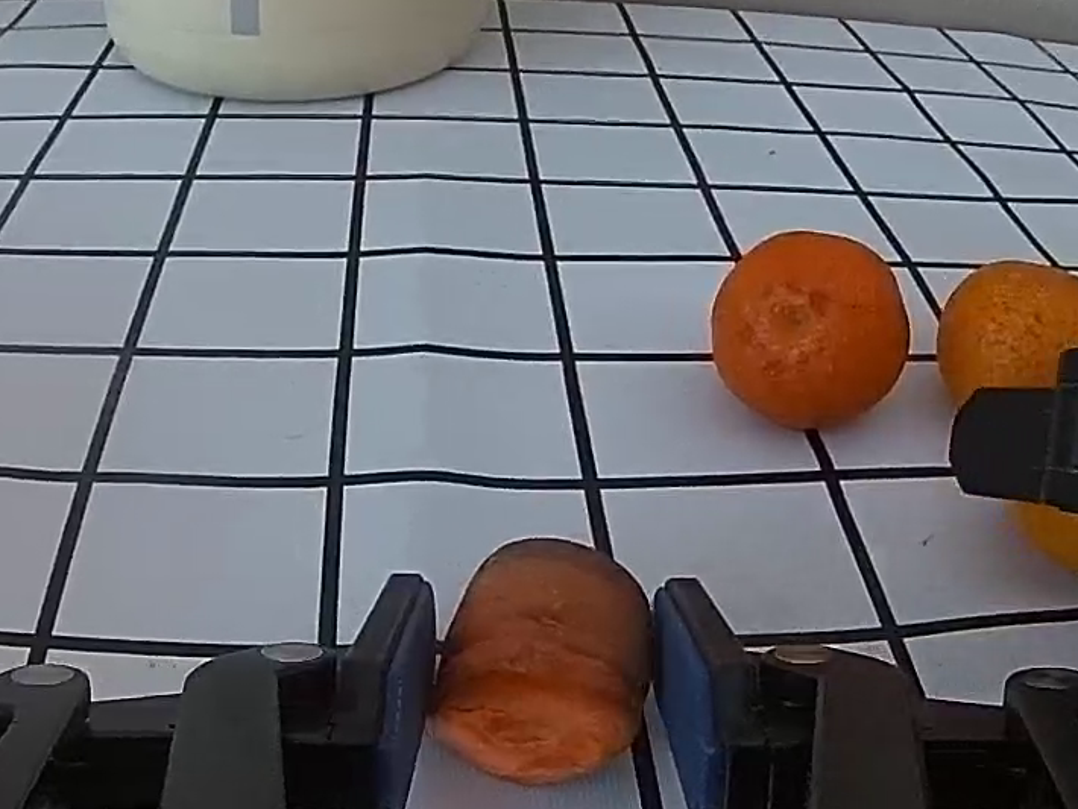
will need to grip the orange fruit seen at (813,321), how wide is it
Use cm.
3.9 cm
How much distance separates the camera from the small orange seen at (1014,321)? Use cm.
21.3 cm
